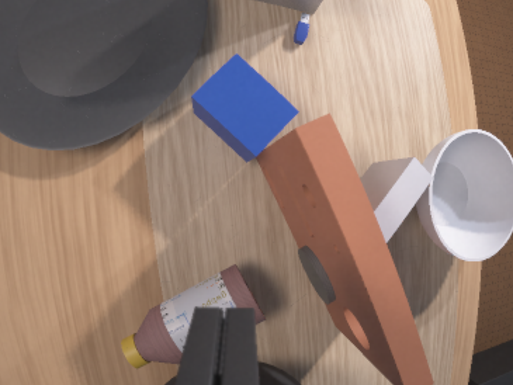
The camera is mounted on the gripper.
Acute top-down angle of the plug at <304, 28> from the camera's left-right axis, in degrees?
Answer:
78 deg
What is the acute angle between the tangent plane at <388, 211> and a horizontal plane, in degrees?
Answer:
0 deg
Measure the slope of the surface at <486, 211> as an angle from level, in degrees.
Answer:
59 deg
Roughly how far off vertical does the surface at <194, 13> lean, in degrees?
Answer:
70 deg
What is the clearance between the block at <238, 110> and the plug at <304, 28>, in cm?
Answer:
6.9 centimetres
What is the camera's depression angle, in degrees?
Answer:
82 deg
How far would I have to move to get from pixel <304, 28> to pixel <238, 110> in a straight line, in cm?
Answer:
12.7 centimetres
